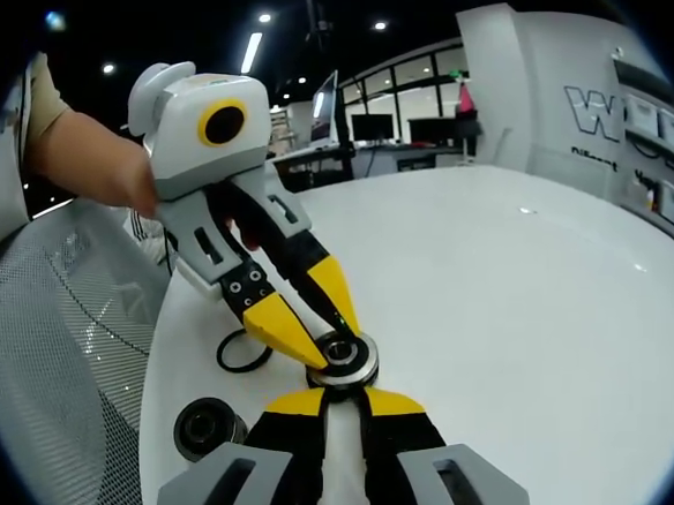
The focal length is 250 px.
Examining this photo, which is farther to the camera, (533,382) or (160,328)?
(160,328)

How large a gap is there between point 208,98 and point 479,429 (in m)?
0.207

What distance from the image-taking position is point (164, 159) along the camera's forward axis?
86 mm

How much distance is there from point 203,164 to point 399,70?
4249mm

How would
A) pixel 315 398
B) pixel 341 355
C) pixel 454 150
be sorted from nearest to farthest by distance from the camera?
pixel 315 398, pixel 341 355, pixel 454 150

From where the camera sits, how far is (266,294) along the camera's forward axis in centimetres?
12.1

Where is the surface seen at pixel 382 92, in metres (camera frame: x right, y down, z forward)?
(0.762, -2.804, 3.548)

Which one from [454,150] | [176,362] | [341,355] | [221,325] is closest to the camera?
[341,355]

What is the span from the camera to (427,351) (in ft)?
0.460

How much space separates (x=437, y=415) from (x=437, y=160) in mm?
2317

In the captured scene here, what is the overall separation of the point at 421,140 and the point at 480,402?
328.4 centimetres

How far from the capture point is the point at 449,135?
7.787ft

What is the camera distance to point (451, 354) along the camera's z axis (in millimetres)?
133

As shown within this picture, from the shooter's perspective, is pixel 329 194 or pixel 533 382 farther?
pixel 329 194

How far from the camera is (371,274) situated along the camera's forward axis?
9.09 inches

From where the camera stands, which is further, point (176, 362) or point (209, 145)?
point (176, 362)

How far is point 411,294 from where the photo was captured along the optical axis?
0.644 feet

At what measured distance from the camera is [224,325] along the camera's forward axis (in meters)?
0.189

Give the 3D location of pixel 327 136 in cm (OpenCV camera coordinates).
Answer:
(-3.2, -36.1, 69.9)

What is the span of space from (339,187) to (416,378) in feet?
1.889

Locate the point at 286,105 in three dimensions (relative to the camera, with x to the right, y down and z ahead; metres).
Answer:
(-1.059, -3.076, 4.353)

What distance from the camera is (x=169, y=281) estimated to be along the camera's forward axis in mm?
297
